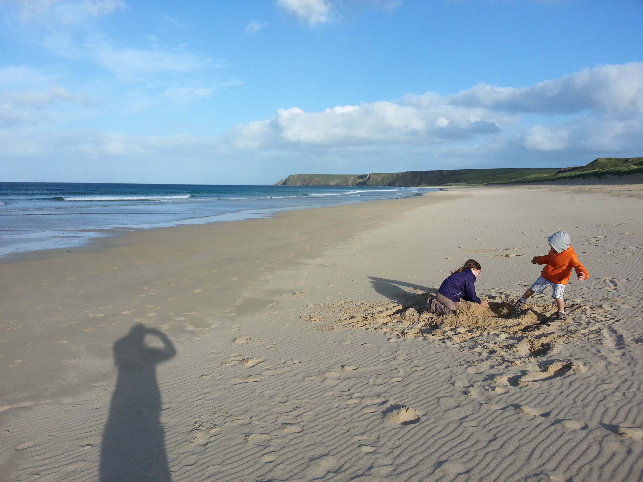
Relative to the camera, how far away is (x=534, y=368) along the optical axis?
13.6 ft

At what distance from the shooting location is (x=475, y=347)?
4.87 metres

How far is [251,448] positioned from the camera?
3.22m

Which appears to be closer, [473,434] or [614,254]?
[473,434]

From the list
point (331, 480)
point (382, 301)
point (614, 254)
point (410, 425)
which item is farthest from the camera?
point (614, 254)

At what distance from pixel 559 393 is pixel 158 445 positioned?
146 inches

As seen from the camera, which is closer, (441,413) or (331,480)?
(331,480)

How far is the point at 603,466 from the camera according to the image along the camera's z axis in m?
2.74

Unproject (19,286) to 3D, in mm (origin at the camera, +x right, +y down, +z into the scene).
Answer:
(-6327, 956, 8039)

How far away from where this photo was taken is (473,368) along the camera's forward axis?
4.33 m

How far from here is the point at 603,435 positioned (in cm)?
304

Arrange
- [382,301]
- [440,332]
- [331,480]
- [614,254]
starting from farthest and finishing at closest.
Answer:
[614,254], [382,301], [440,332], [331,480]

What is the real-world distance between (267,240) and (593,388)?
11.6 meters

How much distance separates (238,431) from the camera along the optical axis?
136 inches

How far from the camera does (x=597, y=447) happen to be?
9.57 feet

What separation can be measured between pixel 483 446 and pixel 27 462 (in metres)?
3.73

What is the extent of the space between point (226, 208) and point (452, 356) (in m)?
30.8

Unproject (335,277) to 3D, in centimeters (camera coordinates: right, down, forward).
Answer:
(33, 84, 886)

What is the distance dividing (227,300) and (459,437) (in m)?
5.12

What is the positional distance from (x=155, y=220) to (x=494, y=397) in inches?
862

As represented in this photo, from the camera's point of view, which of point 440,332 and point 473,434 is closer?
point 473,434

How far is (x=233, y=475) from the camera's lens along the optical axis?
2930 mm

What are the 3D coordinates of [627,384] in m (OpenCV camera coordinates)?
(2.94, 1.38, 3.68)
